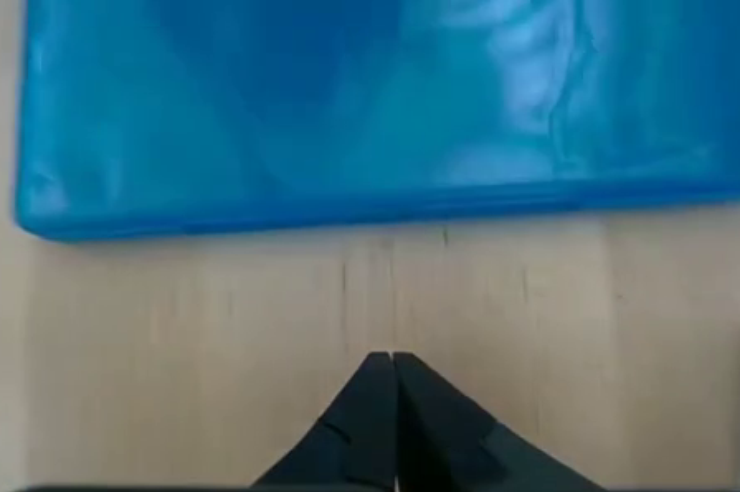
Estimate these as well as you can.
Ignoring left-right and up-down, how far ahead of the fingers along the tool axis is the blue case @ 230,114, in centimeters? 3.2 cm
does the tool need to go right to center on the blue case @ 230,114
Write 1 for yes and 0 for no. 0
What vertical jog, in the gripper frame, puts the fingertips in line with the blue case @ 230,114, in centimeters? 5.2 cm up
